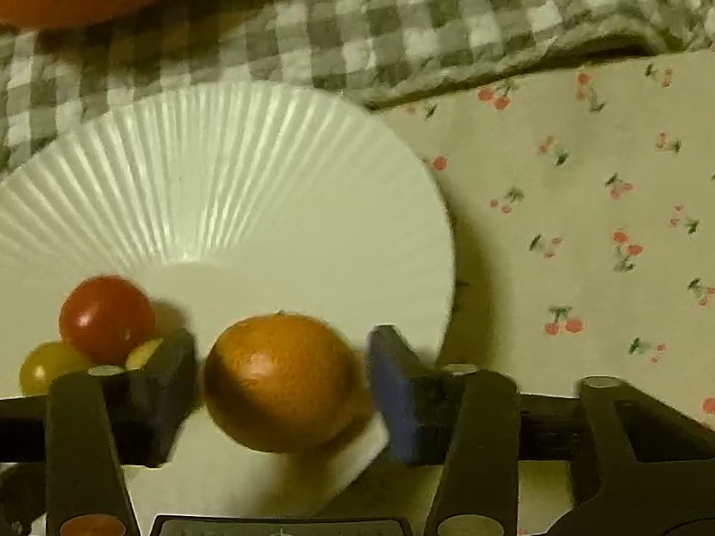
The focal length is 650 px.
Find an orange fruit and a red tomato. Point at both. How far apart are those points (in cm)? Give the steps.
Orange fruit: at (280, 380), depth ≈ 12.7 cm
Red tomato: at (107, 313), depth ≈ 22.3 cm
Gap across the image ≈ 6.3 cm
Depth gap = 22.3 - 12.7 = 9.6 cm
Straight-line distance = √(gap across the image² + depth gap²) = √(6.3² + 9.6²) = 11.5 cm
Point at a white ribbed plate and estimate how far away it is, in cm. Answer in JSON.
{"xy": [237, 200], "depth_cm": 26.8}
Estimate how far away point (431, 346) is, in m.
0.172
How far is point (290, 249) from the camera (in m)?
0.245
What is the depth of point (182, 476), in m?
0.184
